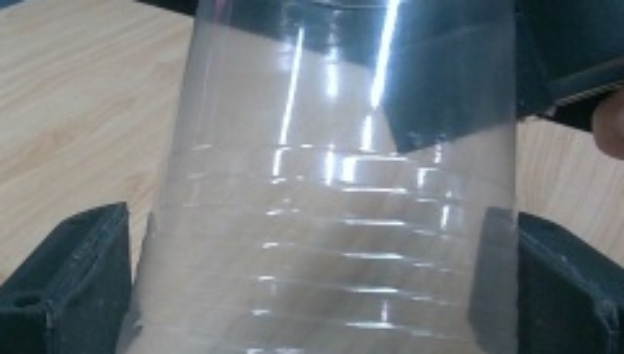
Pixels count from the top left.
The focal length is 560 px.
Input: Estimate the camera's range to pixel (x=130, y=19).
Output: Maybe 45.0 cm.
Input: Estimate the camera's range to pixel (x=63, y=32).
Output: Maybe 42.2 cm.
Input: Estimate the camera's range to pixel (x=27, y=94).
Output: Maybe 34.0 cm.
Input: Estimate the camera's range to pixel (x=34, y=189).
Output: Maybe 26.4 cm.
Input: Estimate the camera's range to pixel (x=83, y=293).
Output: Maybe 7.2 cm.
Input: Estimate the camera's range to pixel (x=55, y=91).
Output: Maybe 34.5 cm.
